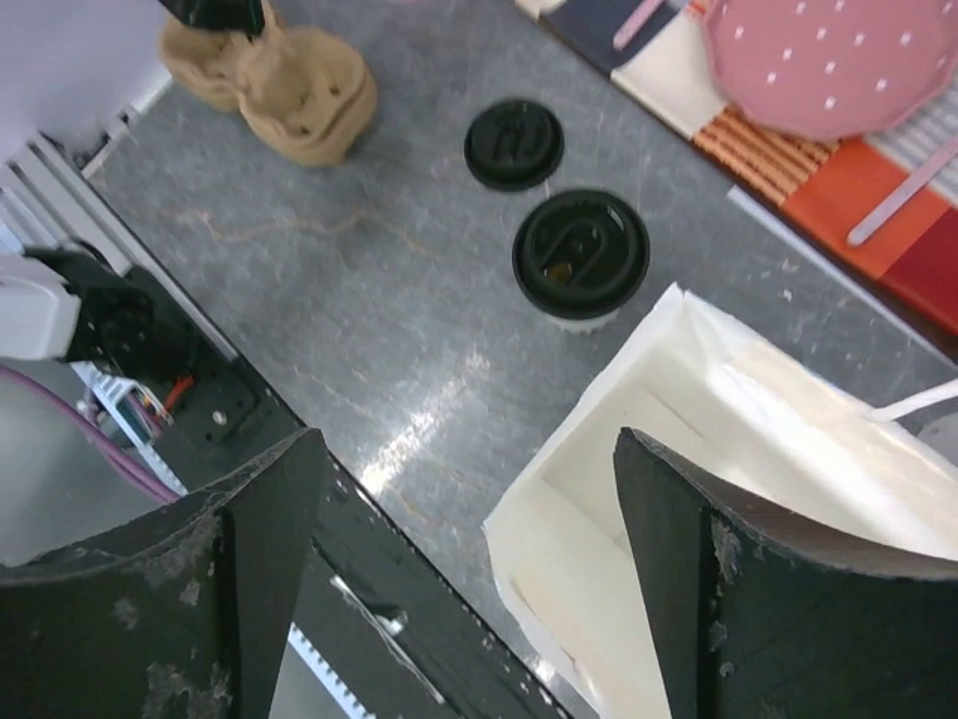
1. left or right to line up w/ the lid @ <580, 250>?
right
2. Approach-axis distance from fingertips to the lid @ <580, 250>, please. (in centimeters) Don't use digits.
twenty-one centimetres
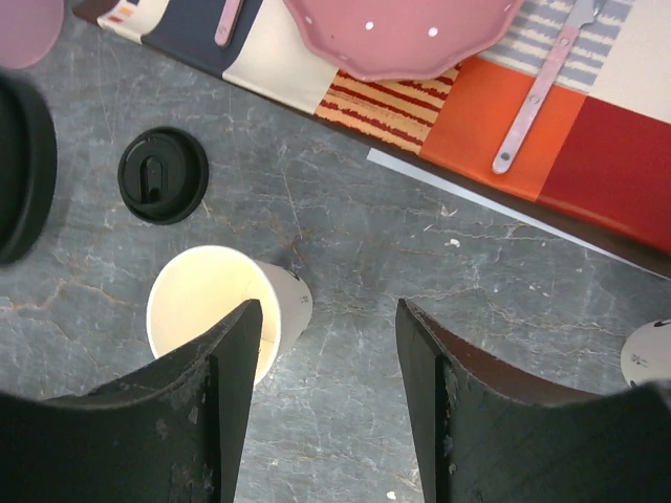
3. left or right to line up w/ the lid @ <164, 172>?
left
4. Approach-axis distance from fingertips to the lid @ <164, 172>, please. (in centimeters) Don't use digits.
twenty-one centimetres
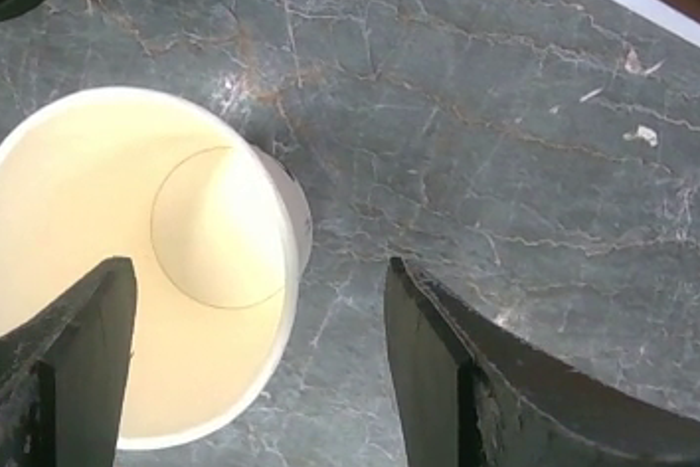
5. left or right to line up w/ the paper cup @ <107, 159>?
left
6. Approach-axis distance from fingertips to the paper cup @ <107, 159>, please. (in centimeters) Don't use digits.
seven centimetres
